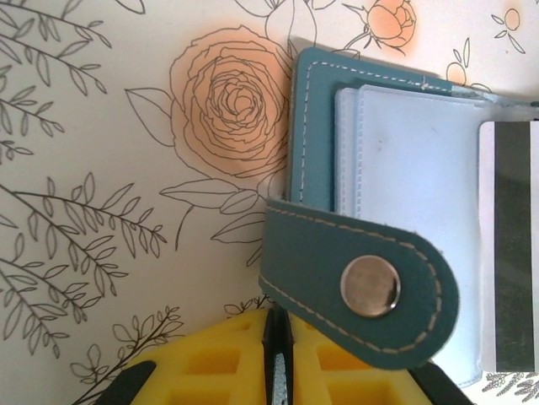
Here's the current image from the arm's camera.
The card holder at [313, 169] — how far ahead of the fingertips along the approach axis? 1.6 cm
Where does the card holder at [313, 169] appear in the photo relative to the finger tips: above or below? Above
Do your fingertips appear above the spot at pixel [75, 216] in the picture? No
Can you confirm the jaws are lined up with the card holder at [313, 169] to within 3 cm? No
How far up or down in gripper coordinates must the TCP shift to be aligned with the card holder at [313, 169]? Up by 4.1 cm
